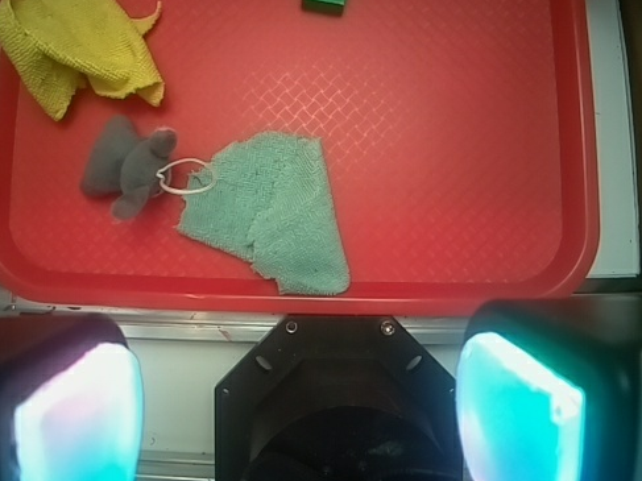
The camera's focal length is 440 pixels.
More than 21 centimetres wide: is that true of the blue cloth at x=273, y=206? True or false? False.
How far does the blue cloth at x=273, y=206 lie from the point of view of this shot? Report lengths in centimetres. 28.1 centimetres.
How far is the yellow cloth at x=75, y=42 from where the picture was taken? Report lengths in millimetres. 265 millimetres.
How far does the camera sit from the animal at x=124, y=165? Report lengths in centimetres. 25.2 centimetres.
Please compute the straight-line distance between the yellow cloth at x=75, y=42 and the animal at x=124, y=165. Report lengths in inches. 3.4 inches.
